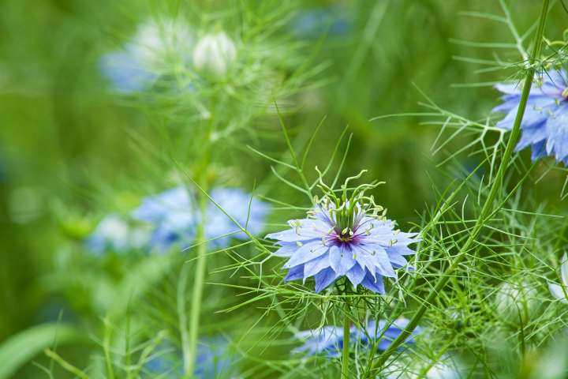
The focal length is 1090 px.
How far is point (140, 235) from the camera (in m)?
0.53
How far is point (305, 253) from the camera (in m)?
0.30
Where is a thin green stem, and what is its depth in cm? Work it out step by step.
Location: (200, 251)
Opposite edges: (191, 377), (212, 102)
Size in pixels = √((212 - 191)² + (377 - 102)²) = 276 px
Real size ≈ 9.9 cm
Distance from the camera = focal length · real size / size in pixels = 1090 · 9.9 / 276 = 39.1 cm
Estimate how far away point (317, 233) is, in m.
0.31
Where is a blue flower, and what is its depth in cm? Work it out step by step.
Location: (342, 246)
Opposite edges: (267, 237), (413, 251)
Size in pixels = √((413 - 267)² + (251 - 237)²) = 147 px
Real size ≈ 4.1 cm
Distance from the camera = focal length · real size / size in pixels = 1090 · 4.1 / 147 = 30.4 cm
